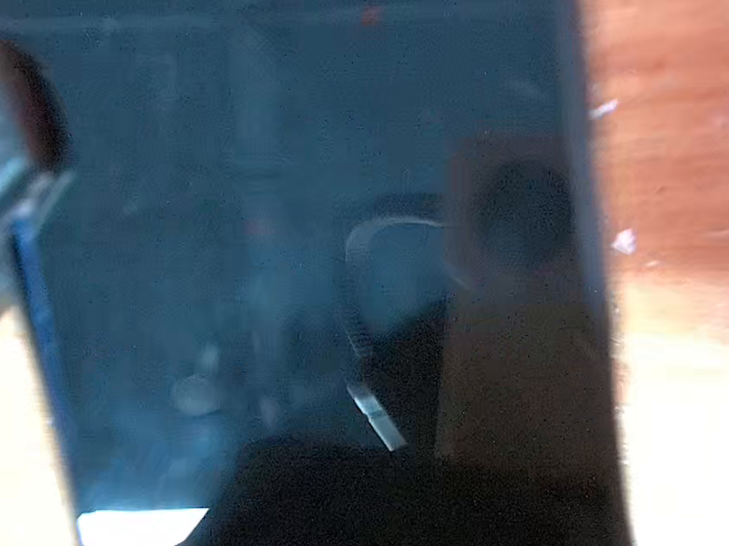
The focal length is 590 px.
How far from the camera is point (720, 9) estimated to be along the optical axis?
184 mm

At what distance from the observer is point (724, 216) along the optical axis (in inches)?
7.06

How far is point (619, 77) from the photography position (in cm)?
19.6

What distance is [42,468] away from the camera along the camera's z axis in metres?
0.31

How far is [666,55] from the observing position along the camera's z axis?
0.19 metres

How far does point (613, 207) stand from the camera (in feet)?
0.64

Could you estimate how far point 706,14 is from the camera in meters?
0.19

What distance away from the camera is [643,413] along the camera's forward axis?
185mm

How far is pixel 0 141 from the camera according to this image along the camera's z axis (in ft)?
0.25
